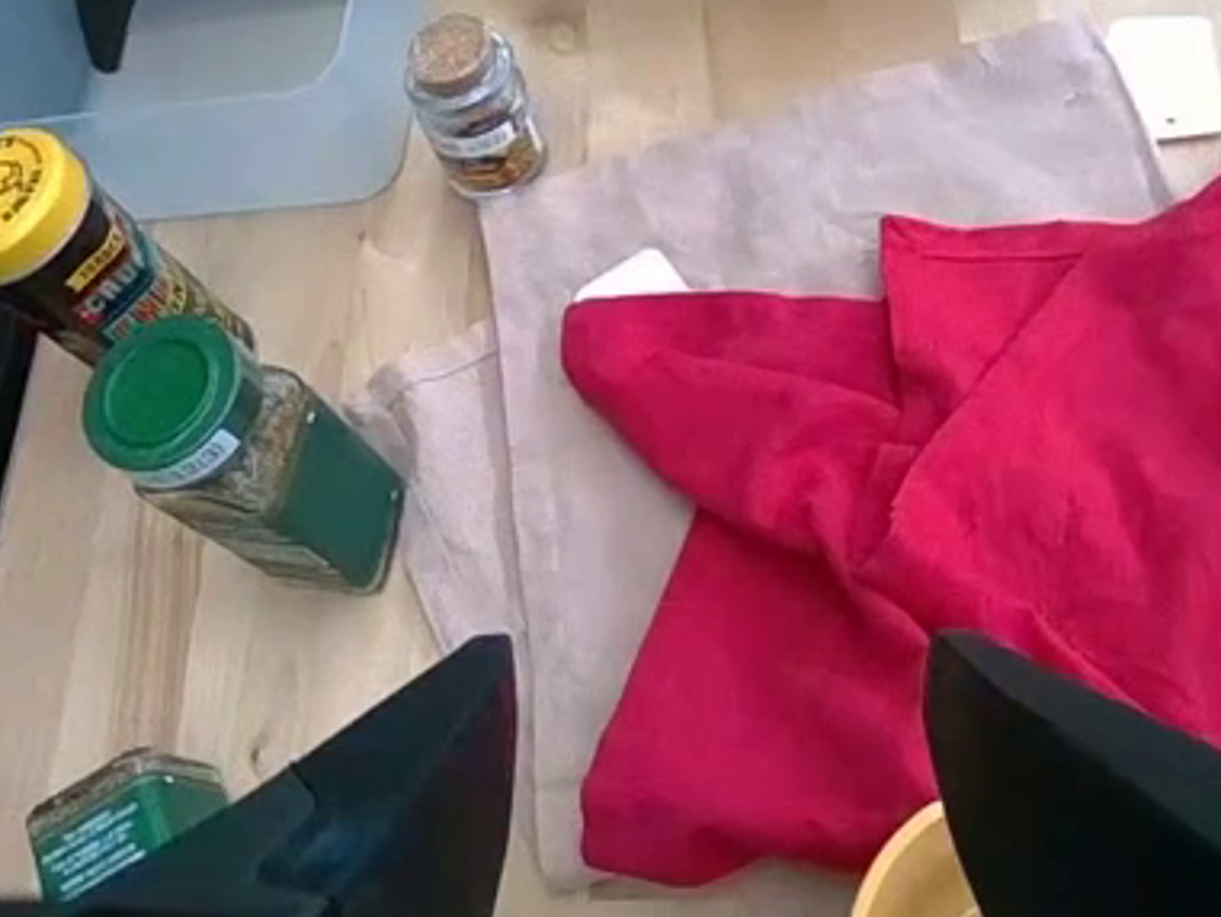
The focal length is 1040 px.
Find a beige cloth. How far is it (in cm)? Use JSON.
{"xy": [988, 136], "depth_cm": 36.0}
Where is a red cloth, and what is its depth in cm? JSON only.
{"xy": [1187, 447], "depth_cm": 29.3}
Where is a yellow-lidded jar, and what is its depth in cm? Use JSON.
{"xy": [33, 235], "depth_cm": 29.9}
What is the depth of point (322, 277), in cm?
40.9
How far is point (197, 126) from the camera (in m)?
0.378
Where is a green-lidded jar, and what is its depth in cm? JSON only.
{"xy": [248, 460], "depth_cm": 27.2}
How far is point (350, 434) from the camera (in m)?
0.322
